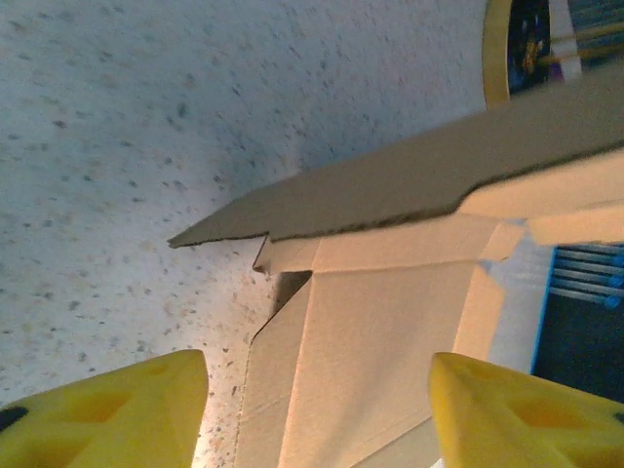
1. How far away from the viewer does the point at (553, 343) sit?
It's roughly 689 millimeters from the lens.
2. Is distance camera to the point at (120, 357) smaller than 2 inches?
nope
